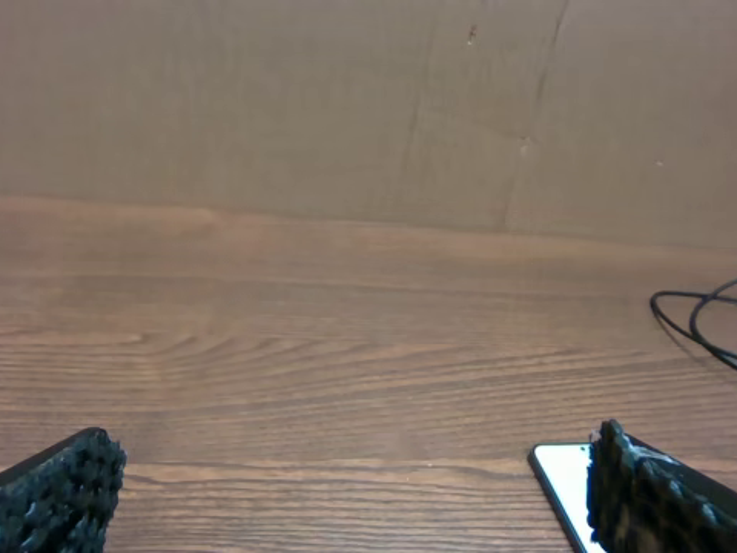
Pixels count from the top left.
From the lens, the point at (393, 524) is about 27.2 centimeters away.
The depth offset of the point at (614, 162) relative to the point at (66, 331) is 27.9 centimeters.
The point at (545, 504) is at a depth of 29.8 centimeters.
The distance between the camera and the point at (576, 76) comes out to 59.0 centimeters.
The distance between the camera and the point at (163, 232) comes out to 53.2 centimeters.
